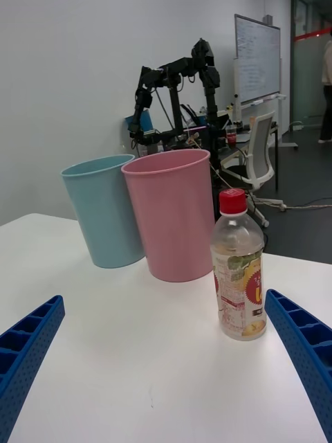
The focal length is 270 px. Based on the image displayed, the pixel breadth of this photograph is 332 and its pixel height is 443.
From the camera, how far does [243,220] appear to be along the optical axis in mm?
323

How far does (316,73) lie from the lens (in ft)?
17.77

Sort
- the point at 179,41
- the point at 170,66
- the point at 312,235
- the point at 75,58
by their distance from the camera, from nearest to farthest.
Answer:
the point at 170,66 → the point at 75,58 → the point at 312,235 → the point at 179,41

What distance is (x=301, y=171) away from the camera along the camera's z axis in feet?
11.46

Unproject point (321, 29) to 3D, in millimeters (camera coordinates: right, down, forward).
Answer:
(3045, -3738, 5159)

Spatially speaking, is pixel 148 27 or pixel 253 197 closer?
pixel 148 27

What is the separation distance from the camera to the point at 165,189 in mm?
440

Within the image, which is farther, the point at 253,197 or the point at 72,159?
the point at 253,197

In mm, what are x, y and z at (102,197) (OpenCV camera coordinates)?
(-120, -52, 537)

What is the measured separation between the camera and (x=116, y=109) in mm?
2089

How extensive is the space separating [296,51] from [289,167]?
3.37 meters

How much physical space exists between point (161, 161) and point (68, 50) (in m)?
1.63

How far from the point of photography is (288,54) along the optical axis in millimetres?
5376

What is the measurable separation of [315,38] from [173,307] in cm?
673.5

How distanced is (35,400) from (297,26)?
23.413ft

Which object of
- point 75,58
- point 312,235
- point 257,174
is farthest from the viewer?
point 257,174

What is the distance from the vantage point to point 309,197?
273.8cm

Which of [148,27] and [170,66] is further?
[148,27]

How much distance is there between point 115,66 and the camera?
2.04 m

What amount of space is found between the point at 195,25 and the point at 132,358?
10.953ft

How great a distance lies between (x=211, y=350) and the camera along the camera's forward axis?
0.37 m

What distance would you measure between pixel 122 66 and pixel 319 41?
511.8 centimetres

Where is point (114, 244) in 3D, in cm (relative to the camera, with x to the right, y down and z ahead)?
(-10.5, 4.5, 58.4)
